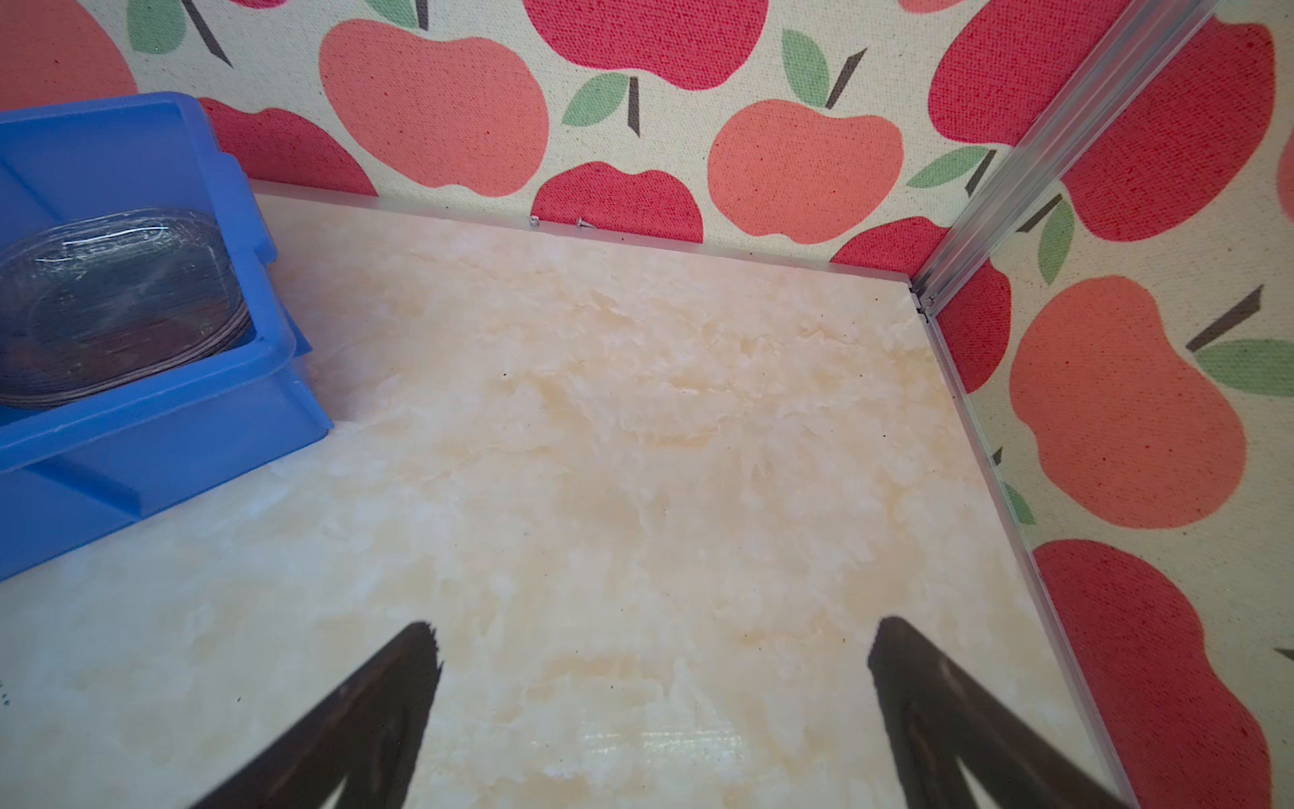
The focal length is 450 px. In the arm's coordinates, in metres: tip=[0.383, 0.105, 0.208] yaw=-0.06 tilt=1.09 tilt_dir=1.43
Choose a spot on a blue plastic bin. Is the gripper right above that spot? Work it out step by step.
Blue plastic bin: at (145, 467)
Going straight down, the gripper lands at: (597, 696)
Offset right in the image: about -0.243 m
Offset up in the image: about 0.093 m
Image right, in the arm's axes = (cos(yaw), sin(yaw)) = (cos(-0.06), sin(-0.06)) = (0.998, -0.060)
Image up, in the arm's axes = (-sin(yaw), cos(yaw)) = (0.060, 0.998)
Move = offset right * image right + offset up * image up = -0.243 * (0.998, -0.060) + 0.093 * (0.060, 0.998) = (-0.237, 0.107) m
New position = tip + move = (0.383, 0.105) + (-0.237, 0.107) = (0.146, 0.212) m
Length of the move = sqrt((-0.237)^2 + 0.107^2) = 0.260 m
Lined up (within 0.02 m)? 0.260 >= 0.02, so no
